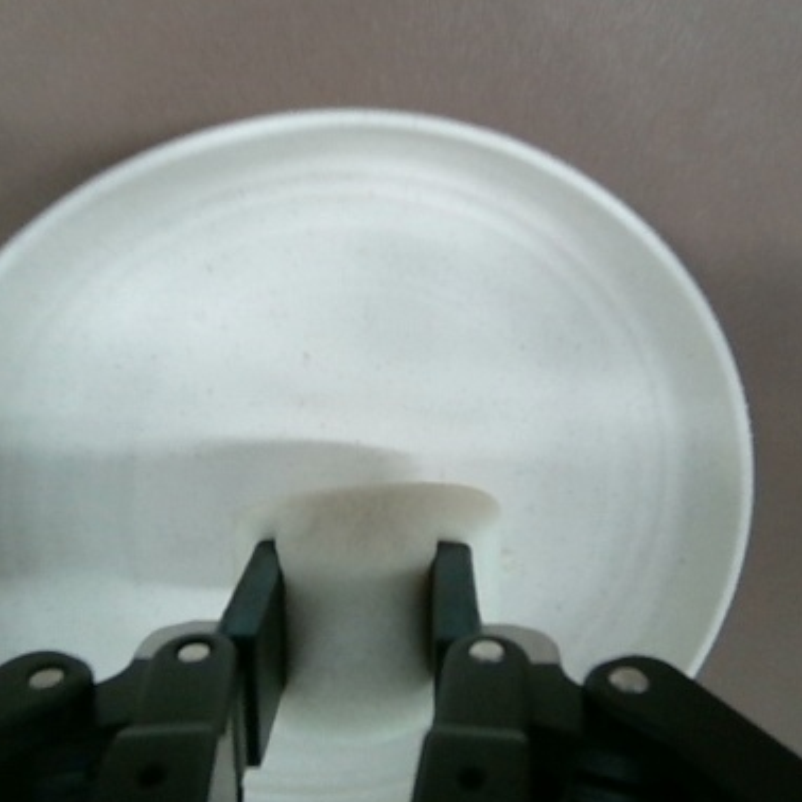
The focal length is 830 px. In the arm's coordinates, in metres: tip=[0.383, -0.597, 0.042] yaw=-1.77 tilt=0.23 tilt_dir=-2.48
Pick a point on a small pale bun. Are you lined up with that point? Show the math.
Small pale bun: at (359, 584)
Where the gripper would land: (360, 623)
Offset right in the picture ≈ -0.001 m
Offset up in the picture ≈ 0.014 m
Picture right, in the arm's axes = (cos(yaw), sin(yaw)) = (cos(-1.77), sin(-1.77)) = (-0.198, -0.980)
Picture up, in the arm's axes = (-sin(yaw), cos(yaw)) = (0.980, -0.198)
Move = offset right · picture right + offset up · picture up = -0.001 · (-0.198, -0.980) + 0.014 · (0.980, -0.198) = (0.014, -0.002) m
Goal = tip + move = (0.383, -0.597) + (0.014, -0.002) = (0.397, -0.599) m
Length of the move = √(0.014² + (-0.002)²) = 0.014 m
Lined up (within 0.02 m)? 0.014 < 0.02, so yes
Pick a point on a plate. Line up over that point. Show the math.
Plate: at (321, 304)
Where the gripper would land: (360, 623)
Offset right in the picture ≈ -0.003 m
Offset up in the picture ≈ 0.057 m
Picture right, in the arm's axes = (cos(yaw), sin(yaw)) = (cos(-1.77), sin(-1.77)) = (-0.198, -0.980)
Picture up, in the arm's axes = (-sin(yaw), cos(yaw)) = (0.980, -0.198)
Move = offset right · picture right + offset up · picture up = -0.003 · (-0.198, -0.980) + 0.057 · (0.980, -0.198) = (0.056, -0.008) m
Goal = tip + move = (0.383, -0.597) + (0.056, -0.008) = (0.439, -0.605) m
Length of the move = √(0.056² + (-0.008)²) = 0.057 m
Lined up before the move (within 0.02 m)? 0.057 ≥ 0.02, so no
